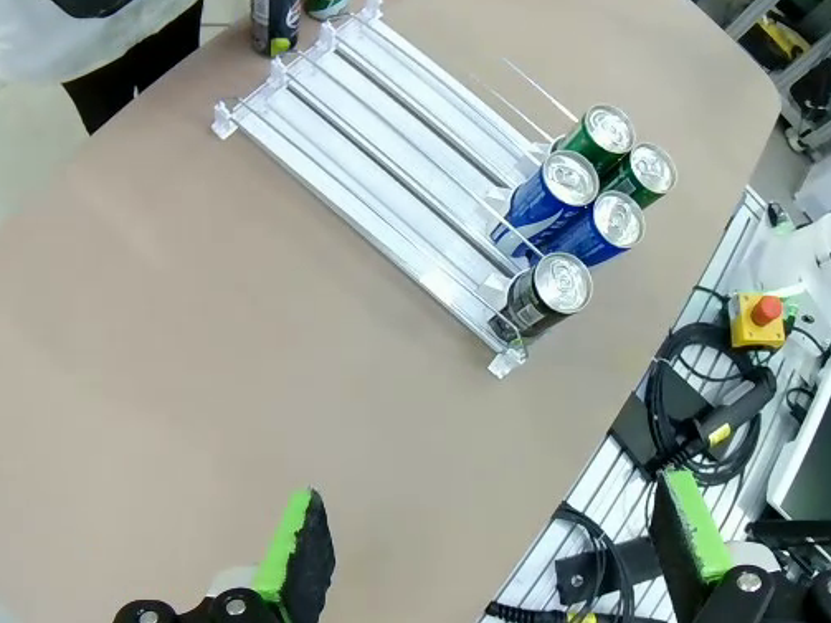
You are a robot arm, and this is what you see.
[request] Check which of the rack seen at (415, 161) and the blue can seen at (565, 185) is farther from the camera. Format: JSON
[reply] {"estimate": "rack"}
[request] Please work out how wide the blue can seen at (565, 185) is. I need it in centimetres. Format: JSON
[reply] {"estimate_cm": 5.1}
